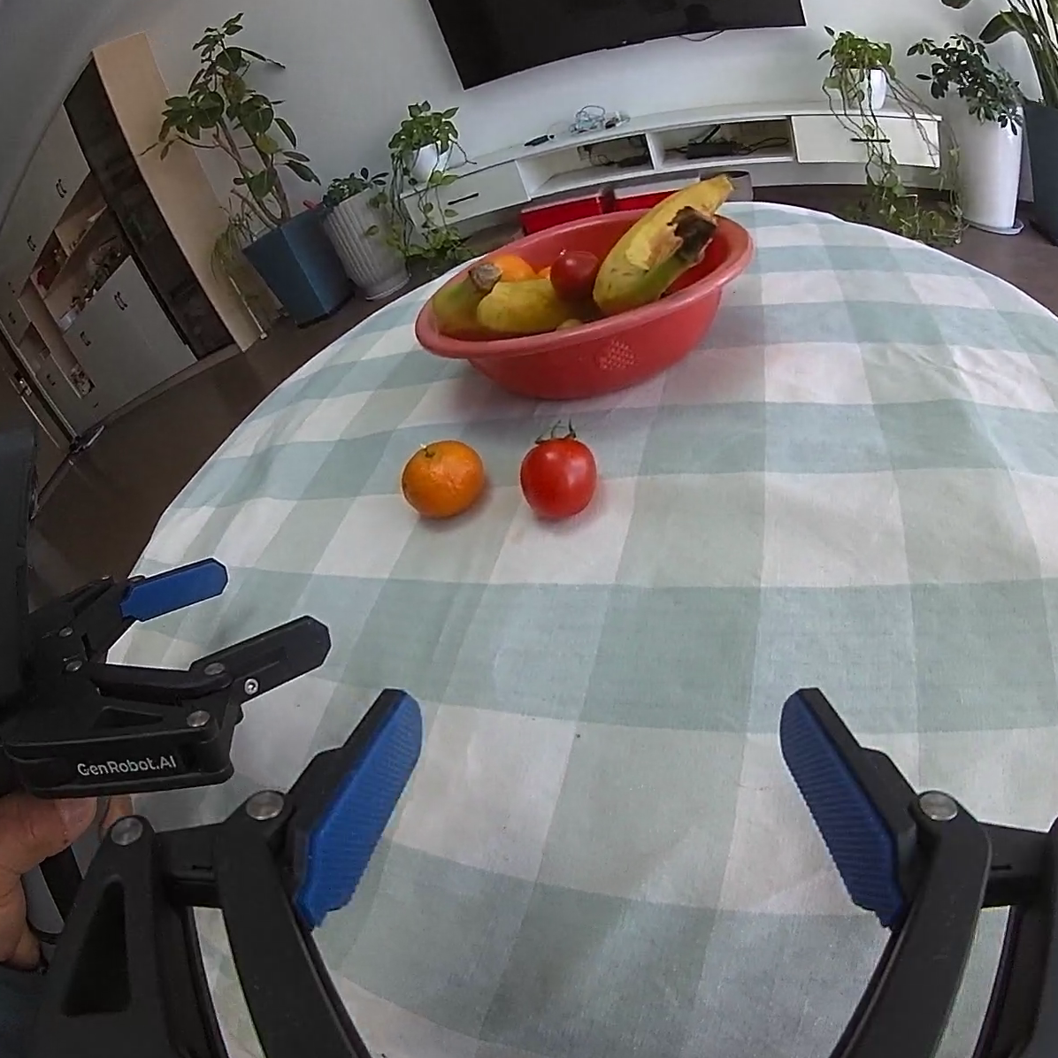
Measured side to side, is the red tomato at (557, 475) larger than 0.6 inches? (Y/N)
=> Y.
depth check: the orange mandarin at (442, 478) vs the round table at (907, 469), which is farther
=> orange mandarin
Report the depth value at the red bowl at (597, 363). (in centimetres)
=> 23.8
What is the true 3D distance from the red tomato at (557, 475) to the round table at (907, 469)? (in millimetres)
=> 143
